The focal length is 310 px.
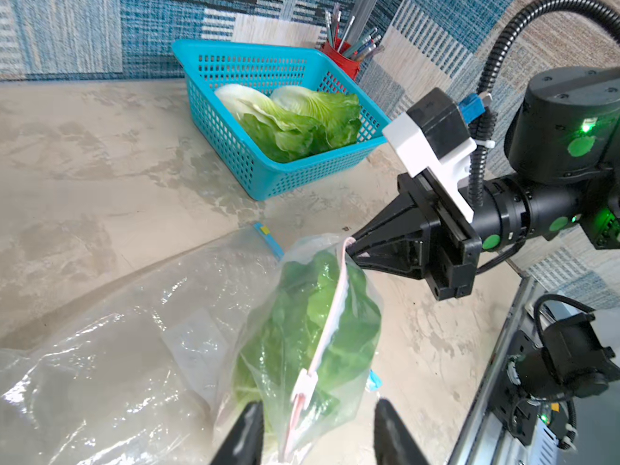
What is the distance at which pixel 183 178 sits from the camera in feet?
1.496

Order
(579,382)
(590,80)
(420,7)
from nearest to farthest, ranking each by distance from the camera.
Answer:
1. (590,80)
2. (579,382)
3. (420,7)

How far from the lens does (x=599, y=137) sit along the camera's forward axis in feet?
0.676

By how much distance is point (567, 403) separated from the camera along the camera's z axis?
0.499 meters

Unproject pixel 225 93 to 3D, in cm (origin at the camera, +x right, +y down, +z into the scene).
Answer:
(-12.7, -19.7, 47.9)

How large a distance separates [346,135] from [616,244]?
1.283ft

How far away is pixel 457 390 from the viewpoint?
0.440 meters

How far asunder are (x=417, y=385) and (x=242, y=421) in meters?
0.404

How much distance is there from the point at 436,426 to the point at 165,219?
0.429 metres

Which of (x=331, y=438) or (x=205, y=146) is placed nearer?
(x=331, y=438)

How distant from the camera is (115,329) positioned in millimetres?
313

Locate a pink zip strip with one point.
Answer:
[334, 313]

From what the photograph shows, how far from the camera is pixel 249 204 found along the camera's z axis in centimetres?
48.0

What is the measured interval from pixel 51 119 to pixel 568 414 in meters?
0.870

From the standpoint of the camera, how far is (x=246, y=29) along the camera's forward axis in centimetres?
64.2

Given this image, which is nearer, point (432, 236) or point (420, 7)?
point (432, 236)

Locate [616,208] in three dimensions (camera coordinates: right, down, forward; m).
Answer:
(0.237, -0.017, 0.232)

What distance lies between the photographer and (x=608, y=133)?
0.670ft
